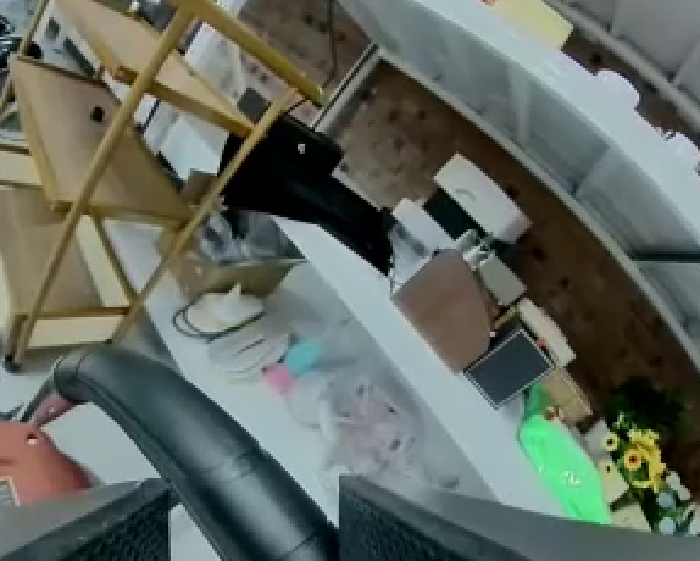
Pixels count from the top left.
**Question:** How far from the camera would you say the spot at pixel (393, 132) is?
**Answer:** In camera coordinates, the spot at pixel (393, 132) has a depth of 1211 millimetres.

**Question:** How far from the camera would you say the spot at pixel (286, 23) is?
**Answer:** In camera coordinates, the spot at pixel (286, 23) has a depth of 1345 millimetres.

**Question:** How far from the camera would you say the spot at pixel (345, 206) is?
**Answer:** In camera coordinates, the spot at pixel (345, 206) has a depth of 702 millimetres.

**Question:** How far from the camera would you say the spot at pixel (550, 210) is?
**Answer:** In camera coordinates, the spot at pixel (550, 210) has a depth of 1039 millimetres.

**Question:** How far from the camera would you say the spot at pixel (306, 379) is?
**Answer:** In camera coordinates, the spot at pixel (306, 379) has a depth of 908 millimetres.

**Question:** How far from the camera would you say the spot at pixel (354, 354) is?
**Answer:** In camera coordinates, the spot at pixel (354, 354) has a depth of 1144 millimetres.

